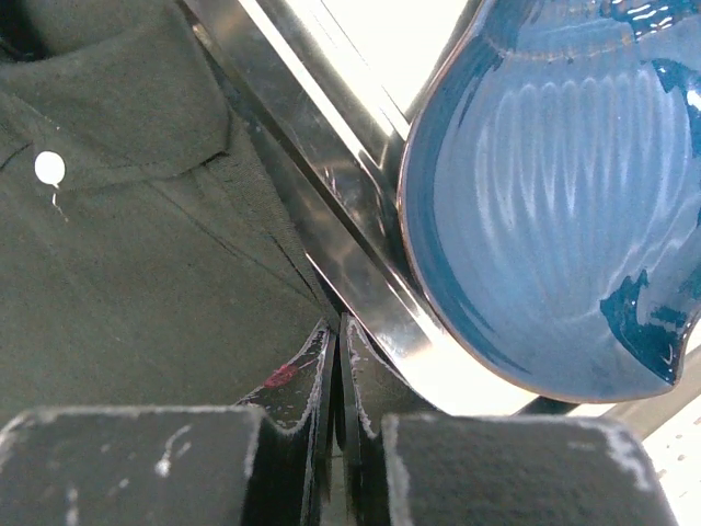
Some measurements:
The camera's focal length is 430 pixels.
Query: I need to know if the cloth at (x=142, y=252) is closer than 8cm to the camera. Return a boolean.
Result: False
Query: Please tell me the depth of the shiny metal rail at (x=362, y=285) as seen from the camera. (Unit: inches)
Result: 7.5in
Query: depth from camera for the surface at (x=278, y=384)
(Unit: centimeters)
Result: 8.8cm
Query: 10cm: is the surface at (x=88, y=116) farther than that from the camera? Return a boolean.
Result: True
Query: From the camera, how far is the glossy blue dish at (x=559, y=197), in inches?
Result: 6.8in
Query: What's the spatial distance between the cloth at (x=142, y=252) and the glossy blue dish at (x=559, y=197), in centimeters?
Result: 17.2cm
